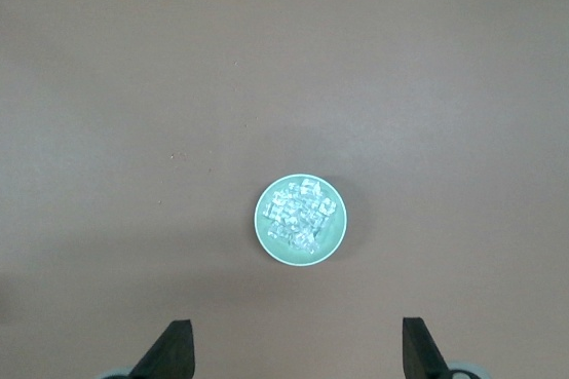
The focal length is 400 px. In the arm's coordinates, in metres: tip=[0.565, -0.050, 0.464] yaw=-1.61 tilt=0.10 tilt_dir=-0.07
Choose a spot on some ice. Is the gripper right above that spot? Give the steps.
Ice: pixel (302, 215)
Spot straight below the gripper: (313, 218)
Gap right in the picture ≈ -0.016 m
Gap up in the picture ≈ 0.006 m
Picture right, in the arm's axes = (cos(yaw), sin(yaw)) = (cos(-1.61), sin(-1.61)) = (-0.039, -0.999)
Picture up, in the arm's axes = (-sin(yaw), cos(yaw)) = (0.999, -0.039)
Move = gap right × picture right + gap up × picture up = -0.016 × (-0.039, -0.999) + 0.006 × (0.999, -0.039) = (0.007, 0.016) m
Goal = tip + move = (0.565, -0.050) + (0.007, 0.016) = (0.572, -0.034) m
Length of the move = √(0.007² + 0.016²) = 0.017 m
Lined up (within 0.02 m)? 0.017 < 0.02, so yes
